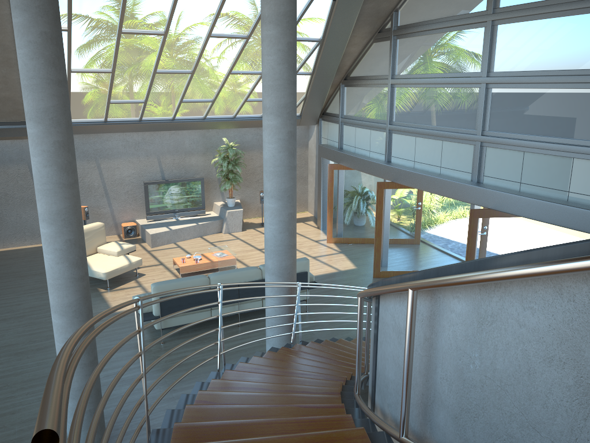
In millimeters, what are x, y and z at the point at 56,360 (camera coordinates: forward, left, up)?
(766, 357, -208)

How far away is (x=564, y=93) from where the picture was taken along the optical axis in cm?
675

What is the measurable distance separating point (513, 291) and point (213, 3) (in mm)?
7899

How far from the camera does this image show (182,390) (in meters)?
6.56

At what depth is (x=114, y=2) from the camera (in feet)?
25.4

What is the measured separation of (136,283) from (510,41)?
780 centimetres

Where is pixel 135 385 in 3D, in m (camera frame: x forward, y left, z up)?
(2.27, 0.71, -0.73)

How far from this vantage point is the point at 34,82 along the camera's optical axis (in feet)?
14.5

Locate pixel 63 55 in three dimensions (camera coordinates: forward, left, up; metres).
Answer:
(4.54, 2.06, 1.48)

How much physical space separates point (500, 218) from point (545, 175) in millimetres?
963

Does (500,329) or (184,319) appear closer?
(500,329)

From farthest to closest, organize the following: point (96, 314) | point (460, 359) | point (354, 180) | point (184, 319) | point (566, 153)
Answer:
point (354, 180)
point (96, 314)
point (184, 319)
point (566, 153)
point (460, 359)

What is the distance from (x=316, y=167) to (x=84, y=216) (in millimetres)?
6365

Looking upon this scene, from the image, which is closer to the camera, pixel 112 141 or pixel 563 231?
pixel 563 231

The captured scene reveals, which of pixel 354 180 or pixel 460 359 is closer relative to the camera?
pixel 460 359

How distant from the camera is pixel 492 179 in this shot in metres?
7.95

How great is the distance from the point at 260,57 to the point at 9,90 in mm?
4777

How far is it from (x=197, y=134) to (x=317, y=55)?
14.8 ft

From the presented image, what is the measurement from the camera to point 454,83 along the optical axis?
8.42 metres

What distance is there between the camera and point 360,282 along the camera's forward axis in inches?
400

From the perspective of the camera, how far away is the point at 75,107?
10635 mm

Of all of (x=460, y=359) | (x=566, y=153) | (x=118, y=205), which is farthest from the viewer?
(x=118, y=205)

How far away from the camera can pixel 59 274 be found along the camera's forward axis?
4860mm
